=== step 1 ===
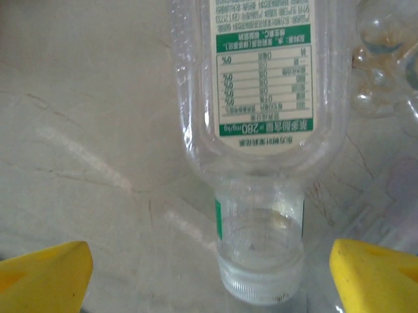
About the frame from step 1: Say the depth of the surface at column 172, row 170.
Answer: ~142 mm.
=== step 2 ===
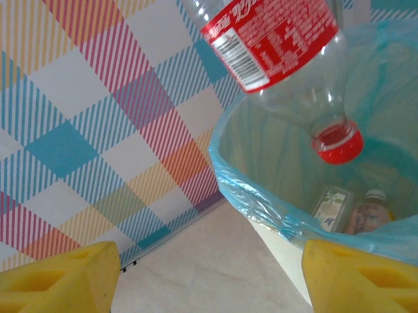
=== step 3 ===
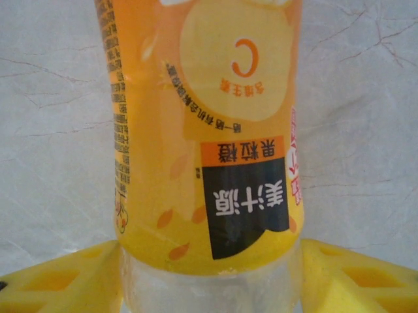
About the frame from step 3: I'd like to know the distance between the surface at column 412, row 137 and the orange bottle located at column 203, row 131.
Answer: ~101 mm.
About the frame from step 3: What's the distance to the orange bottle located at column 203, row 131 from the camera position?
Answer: ~59 mm.
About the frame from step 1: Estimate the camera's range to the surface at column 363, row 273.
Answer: ~75 mm.
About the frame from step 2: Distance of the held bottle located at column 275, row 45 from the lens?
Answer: ~125 mm.
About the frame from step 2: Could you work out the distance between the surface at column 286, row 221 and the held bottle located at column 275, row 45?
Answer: ~114 mm.
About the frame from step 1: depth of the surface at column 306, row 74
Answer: ~74 mm.
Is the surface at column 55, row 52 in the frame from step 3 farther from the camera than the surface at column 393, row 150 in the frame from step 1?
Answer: No.
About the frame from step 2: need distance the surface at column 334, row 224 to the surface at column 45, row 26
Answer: ~531 mm.
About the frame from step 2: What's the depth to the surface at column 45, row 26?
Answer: ~368 mm.
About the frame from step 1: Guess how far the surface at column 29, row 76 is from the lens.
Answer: ~135 mm.
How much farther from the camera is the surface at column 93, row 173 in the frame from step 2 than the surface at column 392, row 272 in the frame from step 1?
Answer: 445 mm.
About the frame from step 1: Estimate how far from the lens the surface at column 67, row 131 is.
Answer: ~139 mm.
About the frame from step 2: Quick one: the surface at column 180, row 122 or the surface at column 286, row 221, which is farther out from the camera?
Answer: The surface at column 180, row 122.
